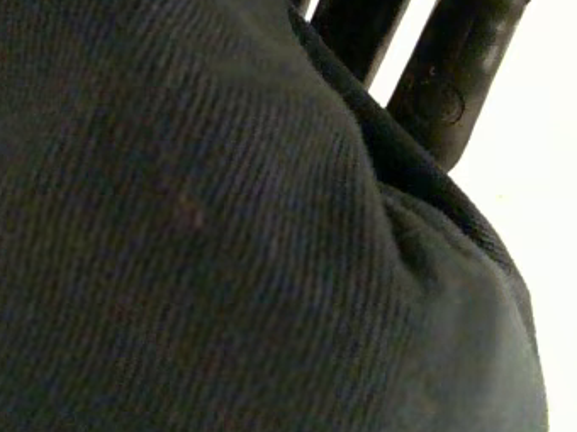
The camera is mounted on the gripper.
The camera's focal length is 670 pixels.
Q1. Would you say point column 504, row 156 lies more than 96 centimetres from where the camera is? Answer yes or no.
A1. no

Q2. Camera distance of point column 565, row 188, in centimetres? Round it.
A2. 55 centimetres

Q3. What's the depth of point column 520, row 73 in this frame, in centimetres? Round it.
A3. 60 centimetres

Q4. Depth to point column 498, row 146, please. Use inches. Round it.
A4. 22 inches

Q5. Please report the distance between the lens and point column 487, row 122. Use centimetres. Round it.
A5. 57 centimetres

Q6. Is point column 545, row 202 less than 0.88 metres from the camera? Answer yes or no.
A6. yes

